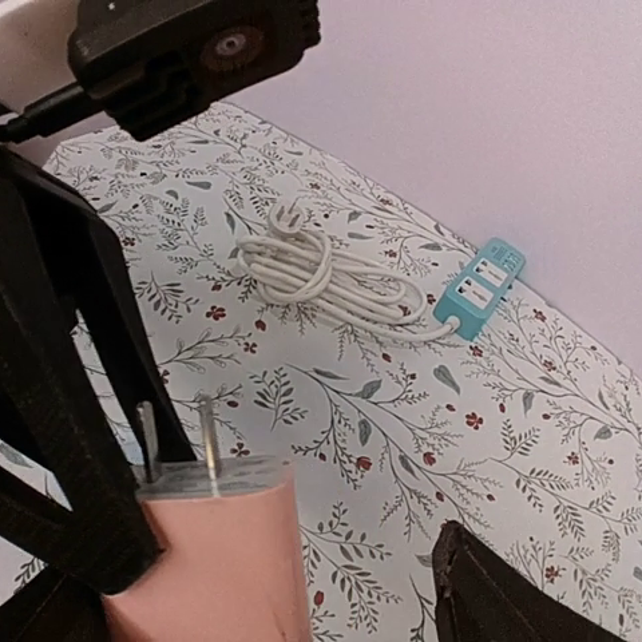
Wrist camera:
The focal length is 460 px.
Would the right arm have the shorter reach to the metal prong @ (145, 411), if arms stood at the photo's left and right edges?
no
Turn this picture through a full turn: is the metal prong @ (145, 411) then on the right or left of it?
left
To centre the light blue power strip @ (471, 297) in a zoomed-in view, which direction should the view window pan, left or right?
right
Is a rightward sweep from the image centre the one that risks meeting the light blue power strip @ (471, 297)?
yes
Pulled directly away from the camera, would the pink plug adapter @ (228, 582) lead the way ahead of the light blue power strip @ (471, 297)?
no
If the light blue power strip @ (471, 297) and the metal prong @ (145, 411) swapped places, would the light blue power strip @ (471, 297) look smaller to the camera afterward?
no
